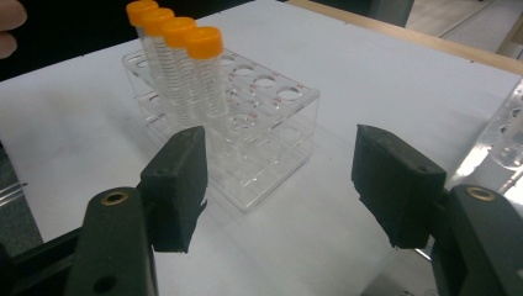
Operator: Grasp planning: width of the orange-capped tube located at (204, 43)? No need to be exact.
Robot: 2 cm
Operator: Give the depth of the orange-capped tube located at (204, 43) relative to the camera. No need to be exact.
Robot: 14 cm
